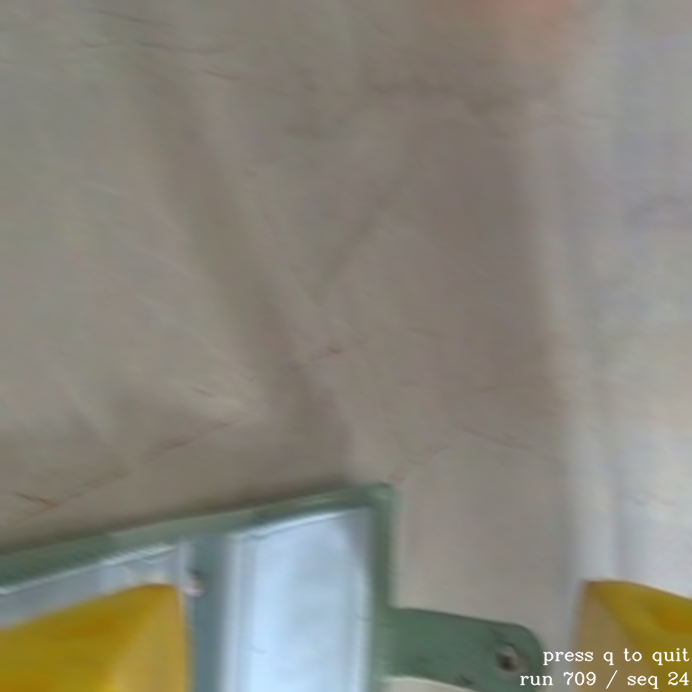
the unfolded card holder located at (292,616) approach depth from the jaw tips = 8.3 centimeters.
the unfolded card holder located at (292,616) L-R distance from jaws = Left: 2.1 centimeters.
